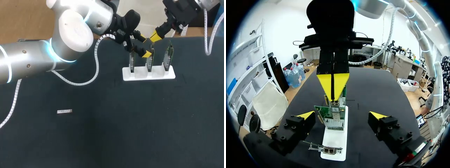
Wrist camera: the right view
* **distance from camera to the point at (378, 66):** 2.09 m
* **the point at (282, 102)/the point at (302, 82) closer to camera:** The point at (282, 102)
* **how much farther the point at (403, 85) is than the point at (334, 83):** 1.21 m
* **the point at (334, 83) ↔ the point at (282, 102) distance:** 1.00 m
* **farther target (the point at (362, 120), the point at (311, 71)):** The point at (311, 71)
